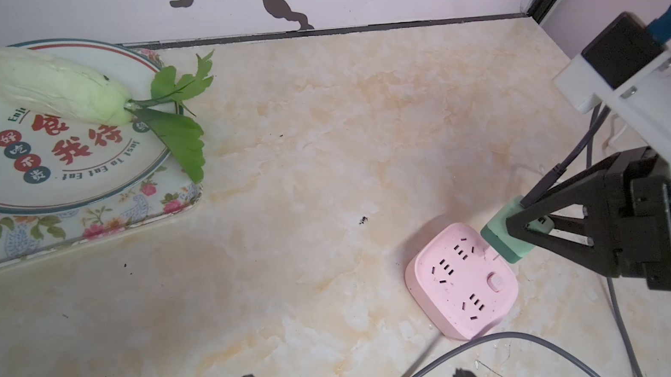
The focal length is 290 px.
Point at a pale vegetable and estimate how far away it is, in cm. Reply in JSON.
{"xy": [35, 79], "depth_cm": 24.5}
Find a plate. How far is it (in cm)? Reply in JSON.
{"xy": [27, 163], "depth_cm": 25.6}
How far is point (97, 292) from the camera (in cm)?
23.5
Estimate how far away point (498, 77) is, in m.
0.496
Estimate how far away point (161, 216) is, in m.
0.259
